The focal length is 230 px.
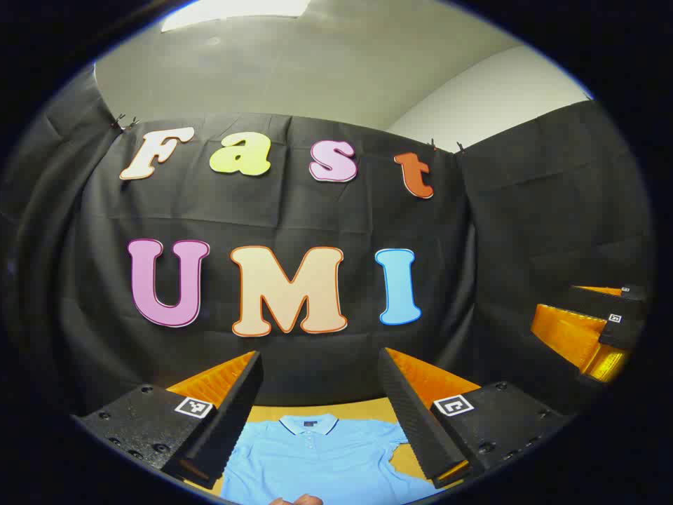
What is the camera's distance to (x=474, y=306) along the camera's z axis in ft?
2.574

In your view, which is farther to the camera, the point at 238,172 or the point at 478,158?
the point at 478,158

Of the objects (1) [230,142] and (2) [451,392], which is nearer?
(2) [451,392]

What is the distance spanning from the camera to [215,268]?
1.924 feet

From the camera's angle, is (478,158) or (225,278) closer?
(225,278)

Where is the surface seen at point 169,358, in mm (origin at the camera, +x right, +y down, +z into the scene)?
(-506, 369, 471)

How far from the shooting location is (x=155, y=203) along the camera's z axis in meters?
0.586

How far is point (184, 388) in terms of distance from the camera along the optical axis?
0.072 meters

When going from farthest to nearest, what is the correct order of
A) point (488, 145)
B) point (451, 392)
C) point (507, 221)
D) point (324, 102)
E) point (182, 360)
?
point (324, 102), point (488, 145), point (507, 221), point (182, 360), point (451, 392)

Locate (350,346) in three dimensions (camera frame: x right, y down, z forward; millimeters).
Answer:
(45, 321, 621)

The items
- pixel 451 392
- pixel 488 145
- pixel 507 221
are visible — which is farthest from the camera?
pixel 488 145

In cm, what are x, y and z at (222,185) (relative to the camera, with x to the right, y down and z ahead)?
(-39.6, -27.0, 68.4)

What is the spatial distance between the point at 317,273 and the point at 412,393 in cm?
58.8

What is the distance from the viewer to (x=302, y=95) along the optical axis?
1938mm

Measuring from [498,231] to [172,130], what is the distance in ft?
5.150

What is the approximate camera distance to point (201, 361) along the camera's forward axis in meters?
0.501

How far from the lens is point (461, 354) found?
0.732 m

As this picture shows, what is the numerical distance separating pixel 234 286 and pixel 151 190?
546mm

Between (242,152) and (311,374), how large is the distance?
3.078 feet

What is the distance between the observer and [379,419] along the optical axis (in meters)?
0.473

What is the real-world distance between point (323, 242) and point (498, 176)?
86.4 cm

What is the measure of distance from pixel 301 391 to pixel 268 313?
302 mm

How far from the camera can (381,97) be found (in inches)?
76.02
